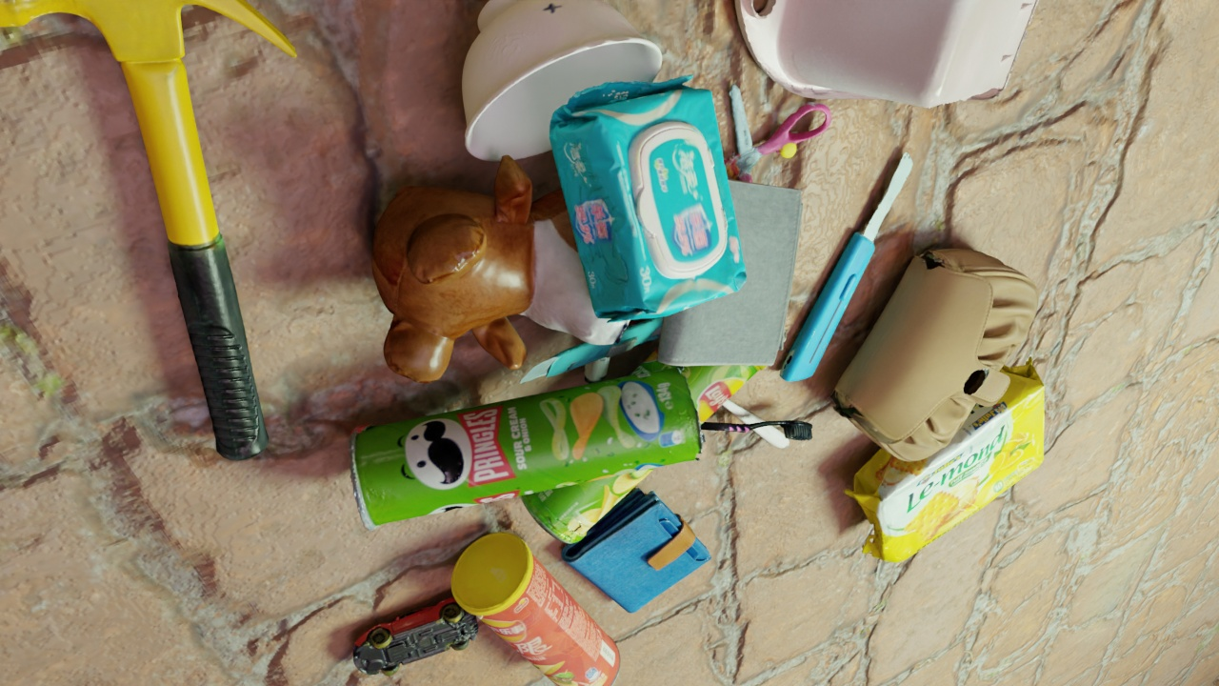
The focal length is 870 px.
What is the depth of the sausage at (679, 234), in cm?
63.6
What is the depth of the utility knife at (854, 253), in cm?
74.9
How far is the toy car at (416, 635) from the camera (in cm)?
74.3
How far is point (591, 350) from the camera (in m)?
0.62
